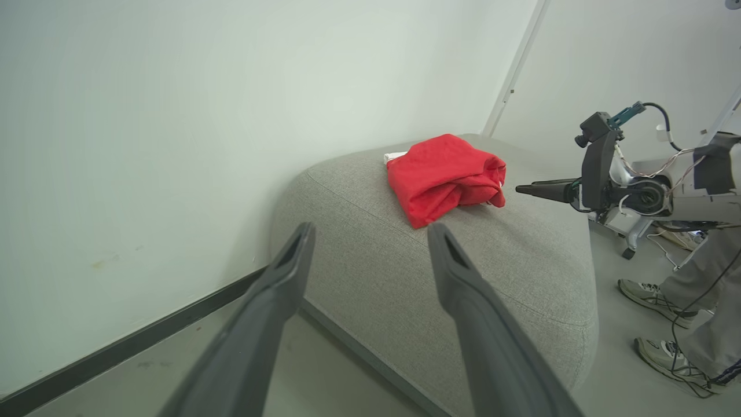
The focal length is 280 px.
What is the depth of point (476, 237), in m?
0.429
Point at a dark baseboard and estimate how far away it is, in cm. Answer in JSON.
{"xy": [76, 374], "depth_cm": 39.3}
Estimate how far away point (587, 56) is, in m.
1.343
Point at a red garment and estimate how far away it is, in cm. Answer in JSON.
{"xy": [446, 175], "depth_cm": 42.2}
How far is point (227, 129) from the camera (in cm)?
42.0
